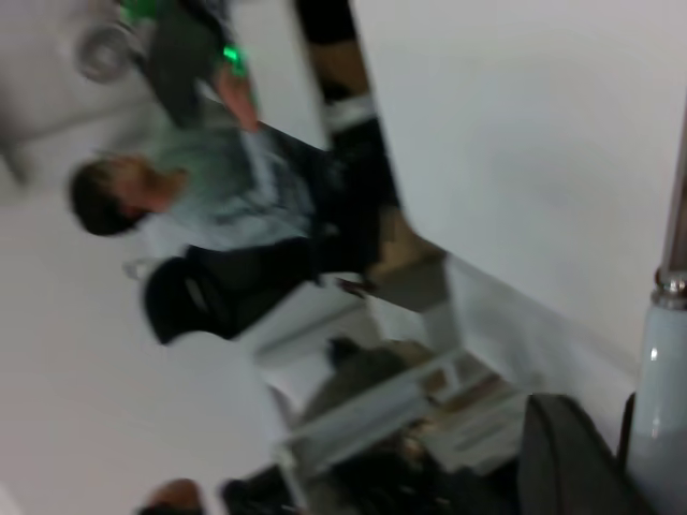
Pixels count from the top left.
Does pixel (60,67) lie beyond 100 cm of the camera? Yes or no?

yes

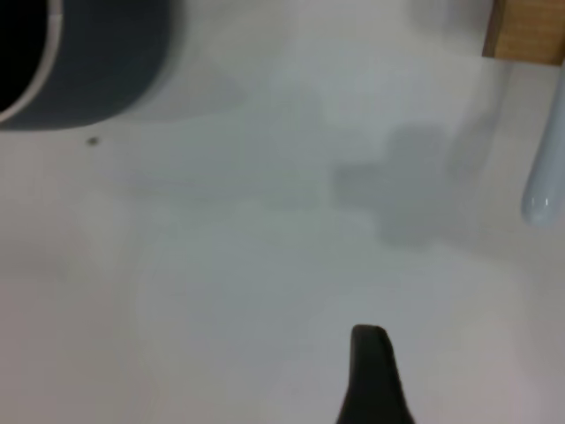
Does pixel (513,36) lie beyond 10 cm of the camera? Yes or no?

yes

